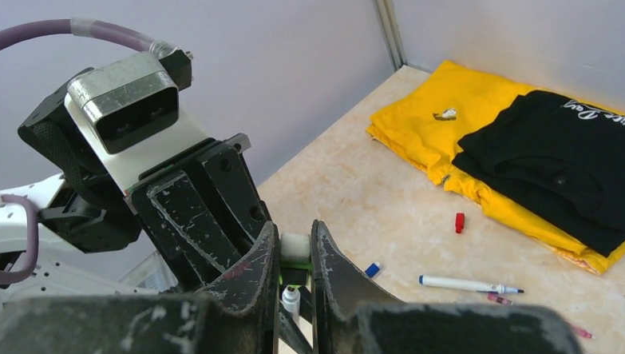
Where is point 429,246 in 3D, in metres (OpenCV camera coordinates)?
(0.195, 0.116, 0.574)

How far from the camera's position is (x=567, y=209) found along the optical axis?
48.6 cm

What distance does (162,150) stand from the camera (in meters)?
0.193

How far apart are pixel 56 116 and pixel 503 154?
595 mm

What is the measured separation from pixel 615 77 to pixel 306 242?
65.6cm

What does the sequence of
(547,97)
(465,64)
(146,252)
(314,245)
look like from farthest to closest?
1. (146,252)
2. (465,64)
3. (547,97)
4. (314,245)

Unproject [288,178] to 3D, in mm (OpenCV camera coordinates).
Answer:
(-57, 4, 823)

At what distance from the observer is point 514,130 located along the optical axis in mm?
600

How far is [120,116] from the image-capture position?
15.5 centimetres

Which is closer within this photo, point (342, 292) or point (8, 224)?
point (342, 292)

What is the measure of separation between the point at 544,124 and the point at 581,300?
28.5 cm

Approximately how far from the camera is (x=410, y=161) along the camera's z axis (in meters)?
0.695

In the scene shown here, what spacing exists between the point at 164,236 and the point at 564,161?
0.583 m

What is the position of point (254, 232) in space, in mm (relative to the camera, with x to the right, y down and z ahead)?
(-33, 32, 196)

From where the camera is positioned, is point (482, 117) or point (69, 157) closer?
point (69, 157)

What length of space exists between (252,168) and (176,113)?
0.699 metres

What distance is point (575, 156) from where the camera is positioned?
528 mm

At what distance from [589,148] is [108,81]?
0.633 metres

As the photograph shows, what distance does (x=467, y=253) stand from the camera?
0.540 meters

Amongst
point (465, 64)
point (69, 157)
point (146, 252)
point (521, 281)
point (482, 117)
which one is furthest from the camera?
point (146, 252)

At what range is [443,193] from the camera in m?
0.627

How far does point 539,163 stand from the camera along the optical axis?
1.785 ft

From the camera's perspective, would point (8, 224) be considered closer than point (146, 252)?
Yes
